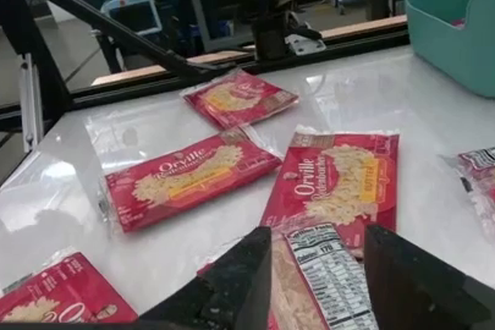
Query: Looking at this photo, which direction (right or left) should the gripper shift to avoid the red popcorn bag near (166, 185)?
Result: Right.
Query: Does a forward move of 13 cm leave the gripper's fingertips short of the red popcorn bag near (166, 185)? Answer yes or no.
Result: Yes.
